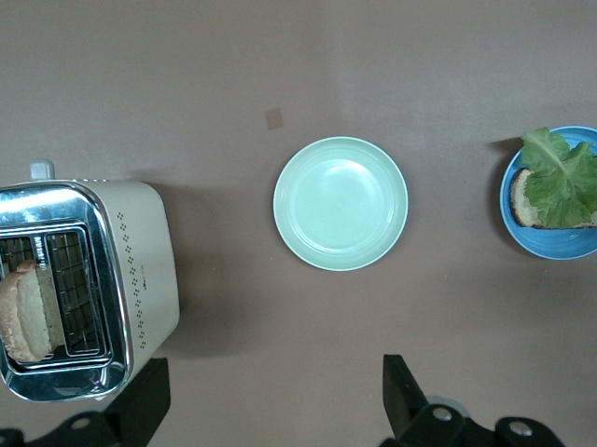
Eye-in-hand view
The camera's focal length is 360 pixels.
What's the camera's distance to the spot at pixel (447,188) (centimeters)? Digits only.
55.8
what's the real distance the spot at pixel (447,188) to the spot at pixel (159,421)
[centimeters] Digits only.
52.1
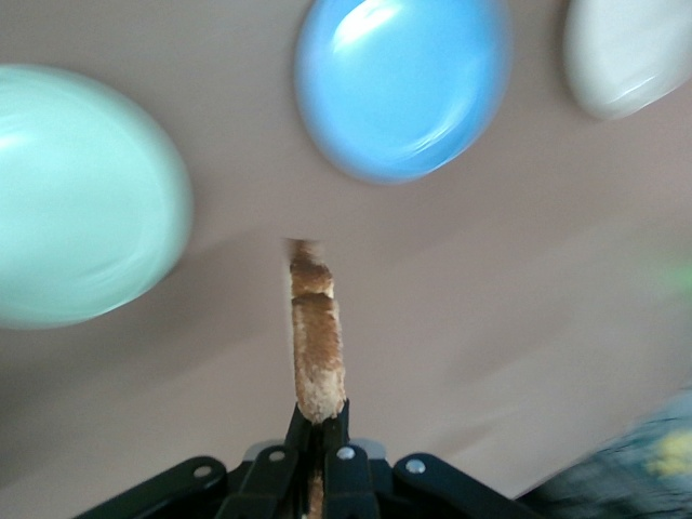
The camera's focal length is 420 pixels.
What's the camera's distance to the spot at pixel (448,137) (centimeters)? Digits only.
44.4
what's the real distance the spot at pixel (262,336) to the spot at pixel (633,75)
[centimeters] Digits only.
55.6
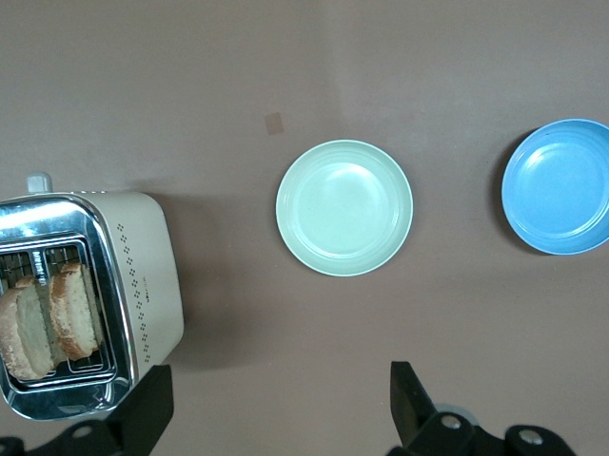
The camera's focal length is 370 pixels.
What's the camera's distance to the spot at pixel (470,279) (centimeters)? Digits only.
57.7
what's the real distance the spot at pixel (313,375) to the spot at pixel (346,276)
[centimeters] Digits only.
17.2
